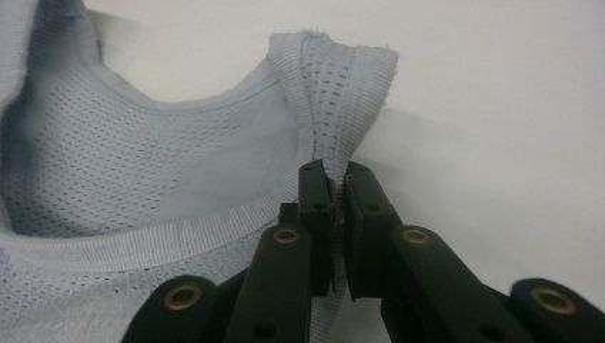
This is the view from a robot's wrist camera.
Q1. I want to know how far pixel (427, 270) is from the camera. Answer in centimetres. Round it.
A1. 6 cm

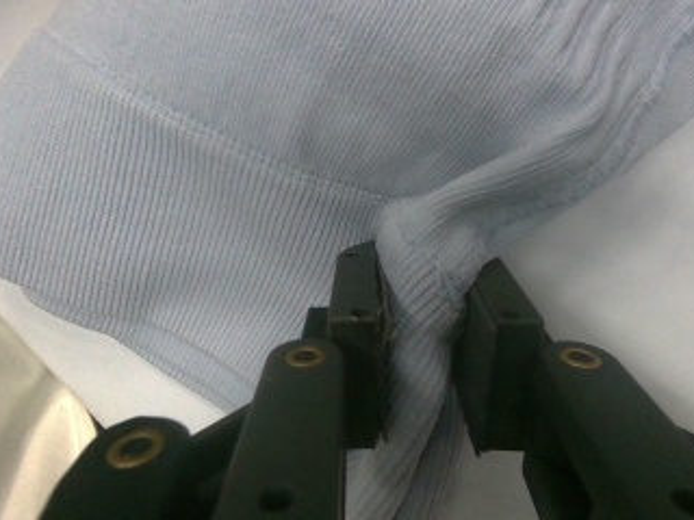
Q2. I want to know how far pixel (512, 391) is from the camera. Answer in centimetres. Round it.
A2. 7 cm

